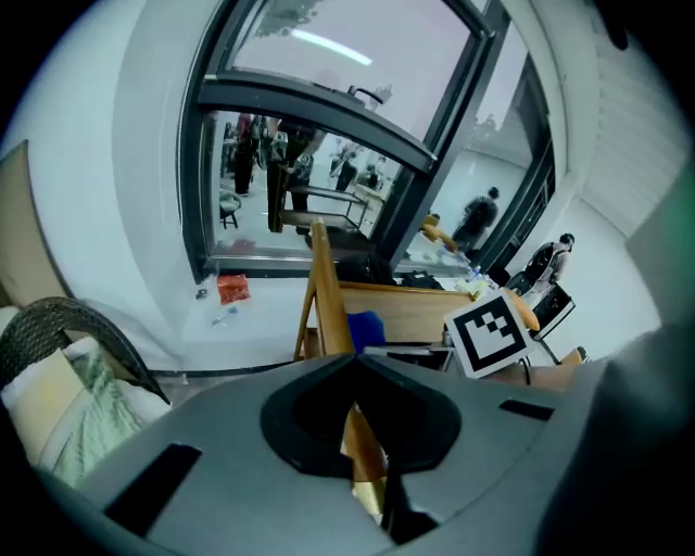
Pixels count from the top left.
Query: I'm trying to figure out if the spot at (409, 140) or the spot at (394, 355) is closer to the camera. Which? Tell me briefly.
Result: The spot at (394, 355), it seems.
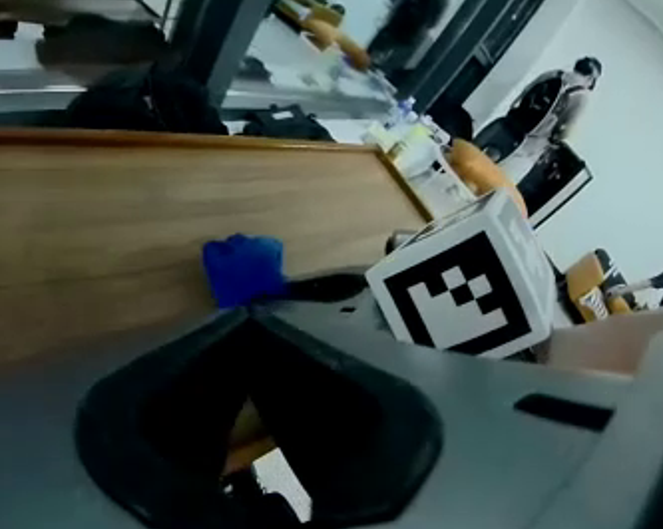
Query: I'm trying to figure out if the spot at (417, 203) or the spot at (78, 183) is closer to the camera. Which? Tell me briefly.
Result: The spot at (78, 183), it seems.
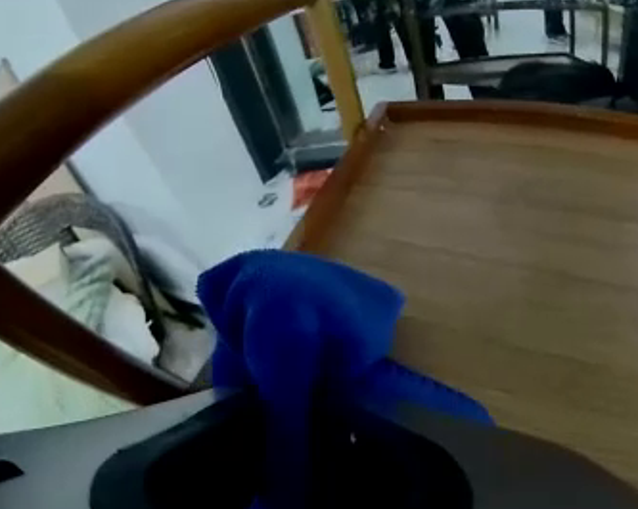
Query: I'm trying to figure out if the spot at (58, 257) or the spot at (353, 211) is closer to the camera. Which? Tell me briefly.
Result: The spot at (353, 211), it seems.
